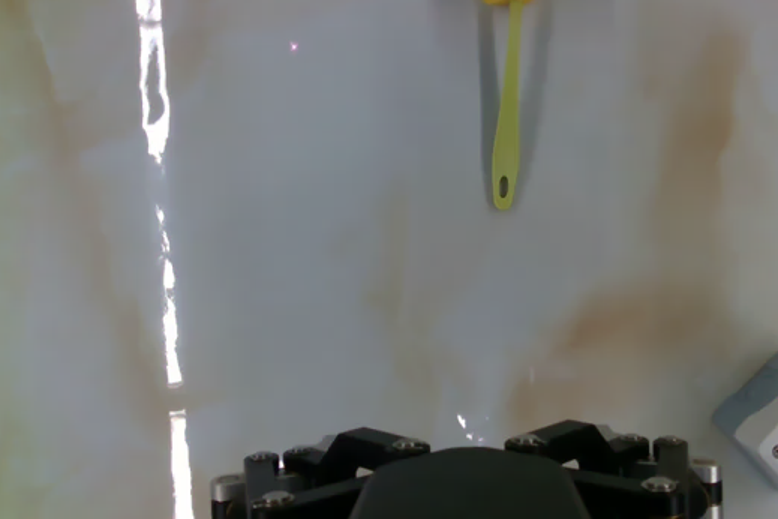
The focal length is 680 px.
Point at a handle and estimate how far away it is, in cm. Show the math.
Location: (507, 126)
Edges: (504, 209), (508, 30)
Span in pixels = √((508 - 504)² + (209 - 30)²) = 179 px
Actual span ≈ 11.5 cm
Distance = focal length × actual span / span in pixels = 680 × 11.5 / 179 = 43.7 cm
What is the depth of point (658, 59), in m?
0.441
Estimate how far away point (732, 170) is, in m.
0.443
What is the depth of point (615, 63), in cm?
44.1
